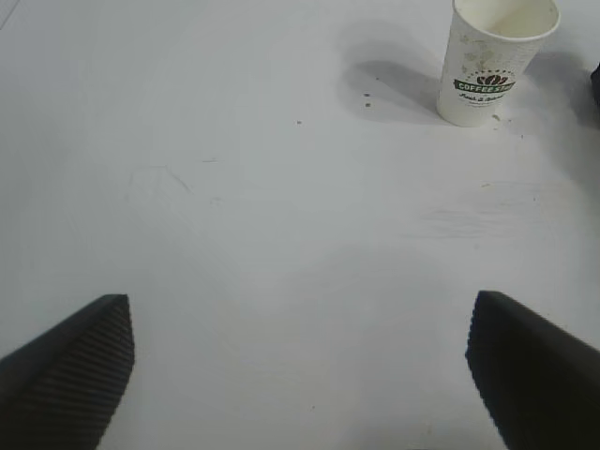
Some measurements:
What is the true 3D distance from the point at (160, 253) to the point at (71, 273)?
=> ~2.7 in.
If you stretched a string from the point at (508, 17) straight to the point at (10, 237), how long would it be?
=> ~17.8 in.
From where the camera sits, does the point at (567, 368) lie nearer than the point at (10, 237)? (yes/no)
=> Yes.
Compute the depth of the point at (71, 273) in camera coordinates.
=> ~15.0 in.
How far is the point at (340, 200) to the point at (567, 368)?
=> ~13.2 in.
